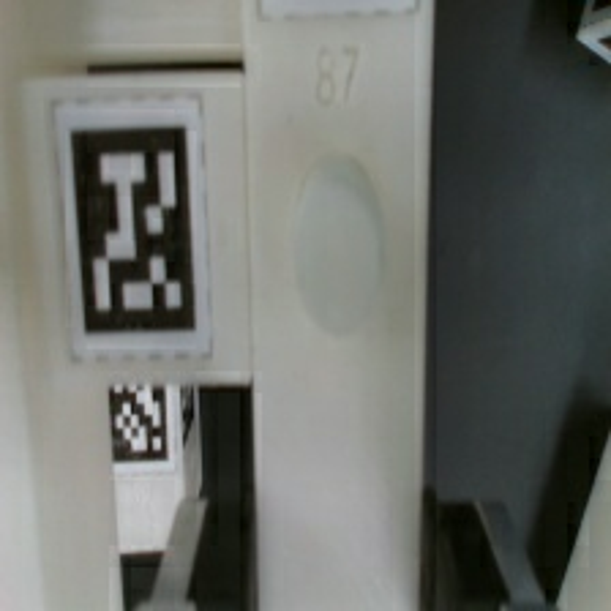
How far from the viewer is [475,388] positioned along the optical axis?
17.9 centimetres

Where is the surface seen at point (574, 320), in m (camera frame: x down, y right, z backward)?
(0.004, 0.106, -0.174)

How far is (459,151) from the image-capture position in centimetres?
16.8

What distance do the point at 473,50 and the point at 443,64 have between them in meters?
0.011

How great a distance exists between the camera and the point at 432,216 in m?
0.172

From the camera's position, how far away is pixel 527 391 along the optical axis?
0.585ft

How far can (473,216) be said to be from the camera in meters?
0.171

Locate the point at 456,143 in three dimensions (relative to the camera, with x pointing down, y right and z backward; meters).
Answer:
(-0.034, 0.057, -0.168)

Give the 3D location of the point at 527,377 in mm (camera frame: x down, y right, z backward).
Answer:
(18, 89, -177)

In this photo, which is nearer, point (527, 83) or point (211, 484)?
point (527, 83)

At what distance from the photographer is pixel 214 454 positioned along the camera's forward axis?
0.189 m

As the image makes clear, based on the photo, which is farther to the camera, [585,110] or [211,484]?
[211,484]

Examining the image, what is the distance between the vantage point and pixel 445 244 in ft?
0.567

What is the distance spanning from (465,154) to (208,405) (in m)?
0.120

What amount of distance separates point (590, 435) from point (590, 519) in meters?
0.019

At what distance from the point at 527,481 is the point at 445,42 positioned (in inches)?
4.24

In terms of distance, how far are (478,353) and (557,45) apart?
0.072 metres

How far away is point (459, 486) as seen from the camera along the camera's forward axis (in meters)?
0.185

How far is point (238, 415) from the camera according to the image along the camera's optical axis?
18.6 centimetres

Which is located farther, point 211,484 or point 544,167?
point 211,484

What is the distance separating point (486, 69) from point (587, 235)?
0.180 ft
